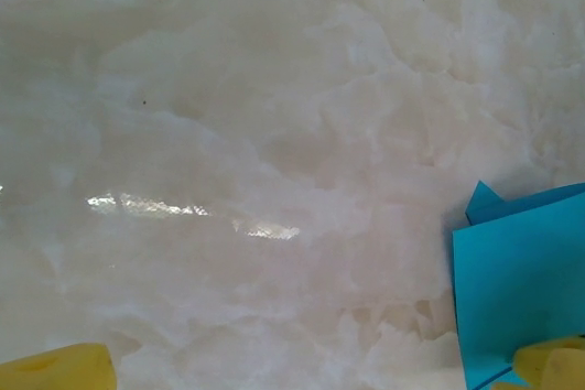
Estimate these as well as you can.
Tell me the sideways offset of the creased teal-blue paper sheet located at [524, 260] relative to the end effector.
Right 4.0 inches

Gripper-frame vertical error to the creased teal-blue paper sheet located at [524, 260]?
Down 2.0 inches

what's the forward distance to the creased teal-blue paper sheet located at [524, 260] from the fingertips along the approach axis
4.8 inches

